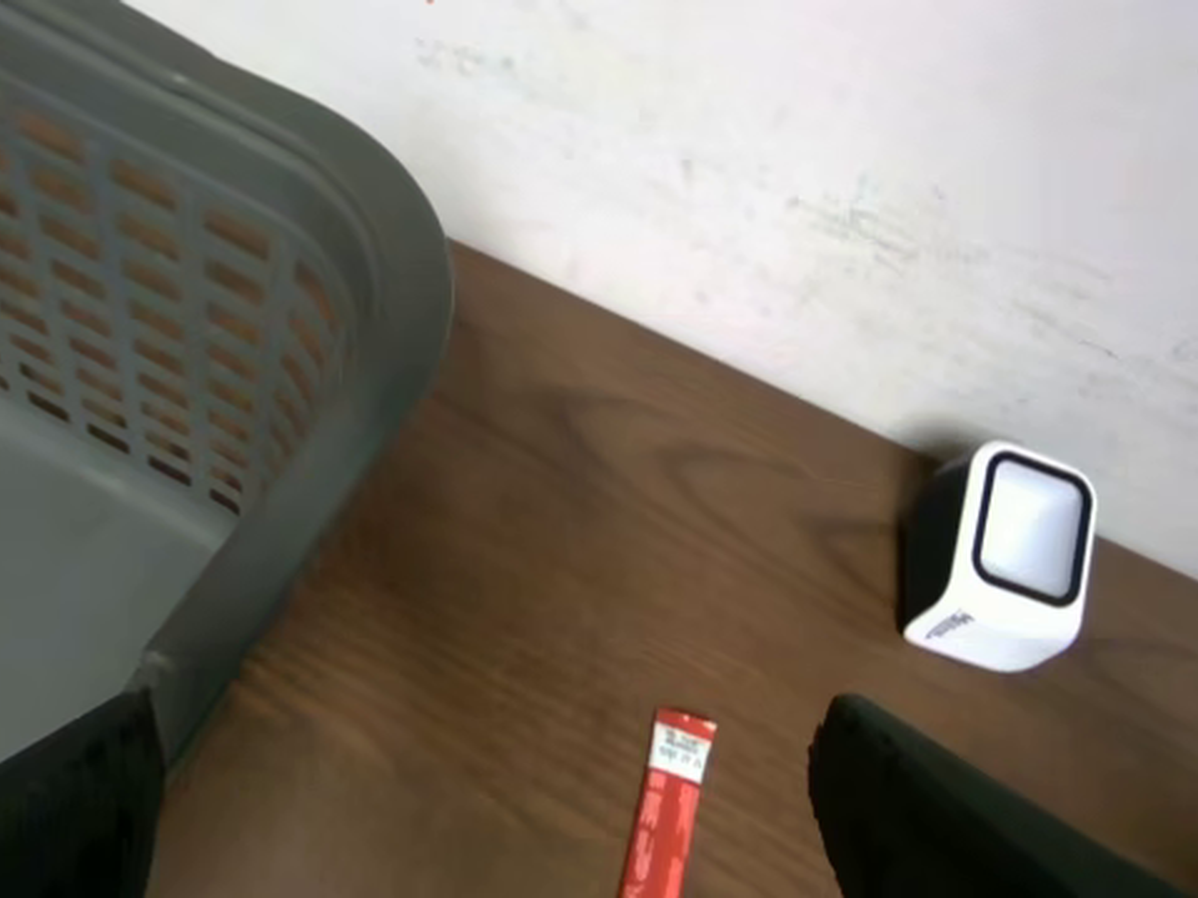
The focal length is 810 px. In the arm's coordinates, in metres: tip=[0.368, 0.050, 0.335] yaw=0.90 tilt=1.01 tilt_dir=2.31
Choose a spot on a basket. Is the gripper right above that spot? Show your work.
Basket: at (66, 270)
Spot straight below the gripper: (306, 876)
Gap right in the picture ≈ -0.128 m
Gap up in the picture ≈ 0.207 m
Picture right, in the arm's axes = (cos(yaw), sin(yaw)) = (cos(0.90), sin(0.90)) = (0.622, 0.783)
Picture up, in the arm's axes = (-sin(yaw), cos(yaw)) = (-0.783, 0.622)
Move = gap right * picture right + gap up * picture up = -0.128 * (0.622, 0.783) + 0.207 * (-0.783, 0.622) = (-0.242, 0.029) m
Target = tip + move = (0.368, 0.050) + (-0.242, 0.029) = (0.126, 0.079) m
Distance to move = sqrt((-0.242)^2 + 0.029^2) = 0.244 m
Lined up (within 0.02 m)? 0.244 >= 0.02, so no
